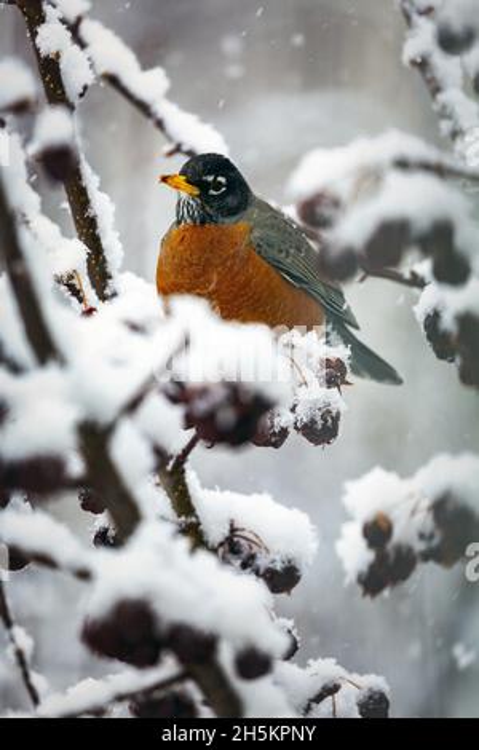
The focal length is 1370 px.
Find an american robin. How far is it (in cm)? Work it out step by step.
Pixel: (253, 259)
Endpoints: (160, 179), (396, 383)
Apparent size = sqrt((396 - 160)**2 + (383 - 179)**2) = 312 px
Actual size ~ 21.0 cm
Distance = focal length * actual size / apparent size = 1370 * 21.0 / 312 = 92.2 cm
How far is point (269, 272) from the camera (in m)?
0.923
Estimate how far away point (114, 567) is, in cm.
51.3
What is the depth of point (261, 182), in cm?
101.5
